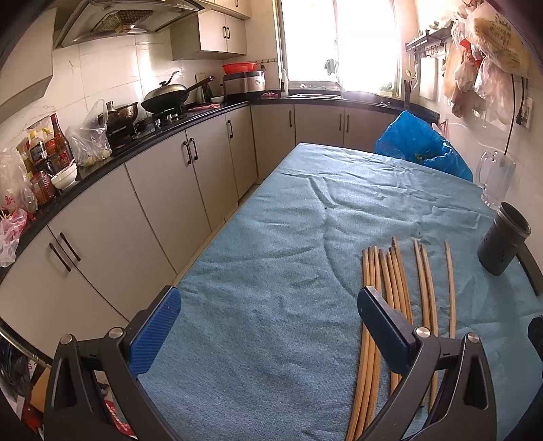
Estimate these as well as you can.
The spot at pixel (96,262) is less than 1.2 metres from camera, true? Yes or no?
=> Yes
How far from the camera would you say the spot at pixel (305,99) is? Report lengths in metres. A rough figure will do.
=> The camera is 1.28 metres from the spot at pixel (305,99).
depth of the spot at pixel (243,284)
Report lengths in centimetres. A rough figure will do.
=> Approximately 24 centimetres.
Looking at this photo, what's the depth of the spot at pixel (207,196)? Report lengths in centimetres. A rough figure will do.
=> About 124 centimetres from the camera.
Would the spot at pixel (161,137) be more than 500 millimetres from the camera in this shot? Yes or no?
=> Yes
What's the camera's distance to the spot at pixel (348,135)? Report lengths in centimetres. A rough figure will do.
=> 134 centimetres or so.
